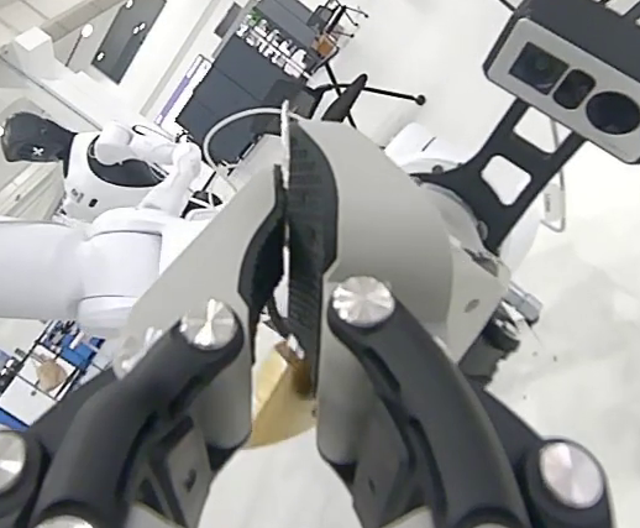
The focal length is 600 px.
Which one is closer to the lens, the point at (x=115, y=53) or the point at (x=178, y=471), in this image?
The point at (x=178, y=471)

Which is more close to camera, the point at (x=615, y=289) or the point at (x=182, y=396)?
The point at (x=182, y=396)

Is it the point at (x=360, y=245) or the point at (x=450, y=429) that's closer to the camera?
The point at (x=450, y=429)

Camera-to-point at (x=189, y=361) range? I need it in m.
0.082 meters

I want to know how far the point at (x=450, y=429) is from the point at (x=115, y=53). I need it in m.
6.082 meters

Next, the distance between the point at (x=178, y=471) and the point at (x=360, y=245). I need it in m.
0.043 meters

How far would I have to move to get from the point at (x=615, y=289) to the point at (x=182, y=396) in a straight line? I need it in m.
0.367 meters

